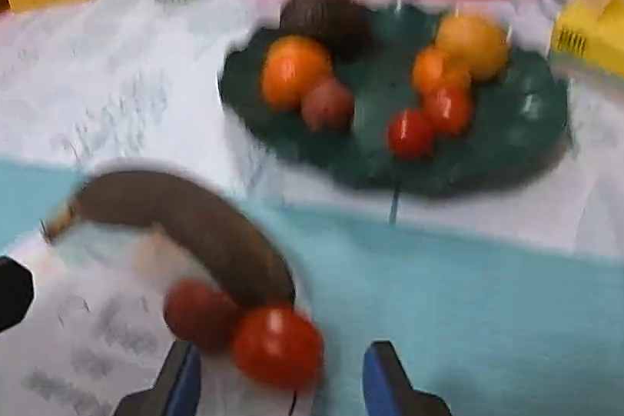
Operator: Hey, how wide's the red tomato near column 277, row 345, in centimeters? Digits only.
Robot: 3.5
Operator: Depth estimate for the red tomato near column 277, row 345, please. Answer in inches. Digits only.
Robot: 6.7
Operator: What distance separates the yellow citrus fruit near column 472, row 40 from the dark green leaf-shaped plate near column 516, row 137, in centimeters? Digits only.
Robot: 8.1
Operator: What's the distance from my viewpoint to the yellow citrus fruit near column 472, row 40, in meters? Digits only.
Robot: 0.283
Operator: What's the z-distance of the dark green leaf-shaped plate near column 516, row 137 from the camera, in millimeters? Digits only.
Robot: 252
